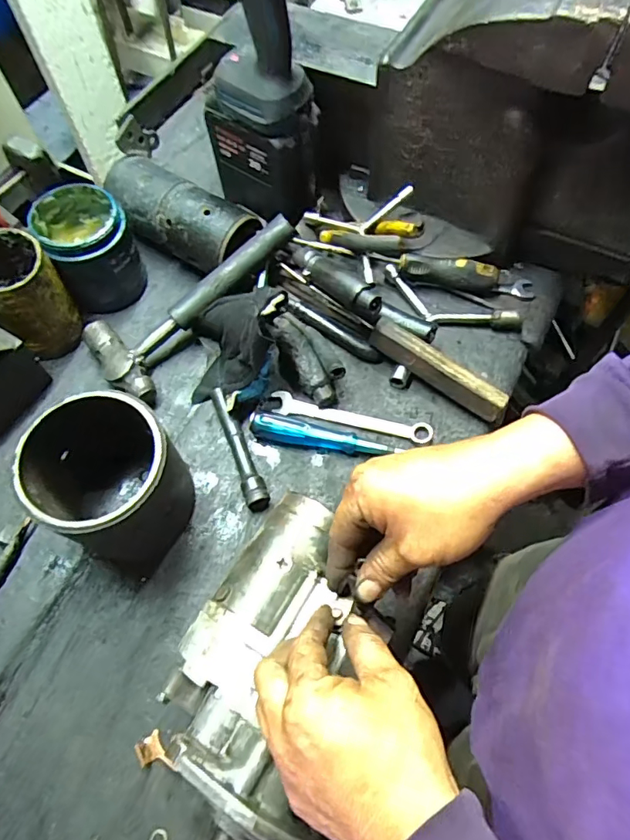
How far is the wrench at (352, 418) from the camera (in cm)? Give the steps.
Edge pixels: (271, 395), (433, 432)
Real size parallel to the image plane ≈ 17.0 cm
Size in pixels = √((433 - 271)² + (432 - 395)²) = 166 px
Focal length ≈ 500 px
Distance = focal length · real size / size in pixels = 500 · 17.0 / 166 = 51.2 cm
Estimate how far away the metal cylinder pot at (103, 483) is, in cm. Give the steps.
Edge pixels: (32, 424), (186, 527)
Real size parallel to the image plane ≈ 15.7 cm
Size in pixels = √((186 - 32)² + (527 - 424)²) = 185 px
Distance = focal length · real size / size in pixels = 500 · 15.7 / 185 = 42.4 cm
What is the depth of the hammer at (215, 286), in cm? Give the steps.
Edge pixels: (278, 215), (130, 394)
Real size parallel to the image plane ≈ 24.1 cm
Size in pixels = √((278 - 130)² + (394 - 215)²) = 232 px
Distance = focal length · real size / size in pixels = 500 · 24.1 / 232 = 51.9 cm
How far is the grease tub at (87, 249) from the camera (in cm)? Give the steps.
Edge pixels: (54, 188), (131, 305)
Real size parallel to the image plane ≈ 15.2 cm
Size in pixels = √((131 - 54)² + (305 - 188)²) = 140 px
Distance = focal length · real size / size in pixels = 500 · 15.2 / 140 = 54.3 cm
